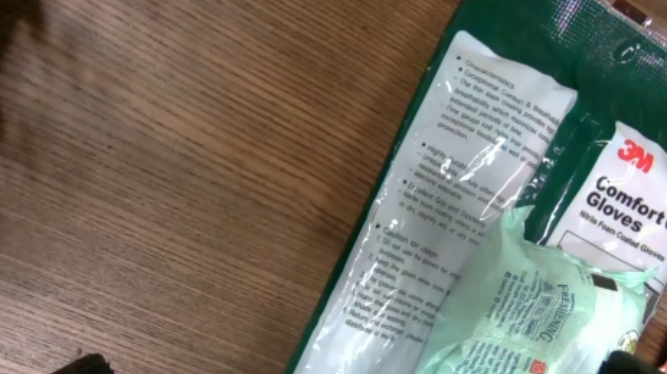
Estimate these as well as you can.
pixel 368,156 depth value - 180 millimetres
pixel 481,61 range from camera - 175 millimetres
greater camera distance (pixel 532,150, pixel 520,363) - pixel 532,150
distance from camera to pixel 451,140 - 176 millimetres
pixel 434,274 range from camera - 180 millimetres
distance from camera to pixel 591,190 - 174 millimetres
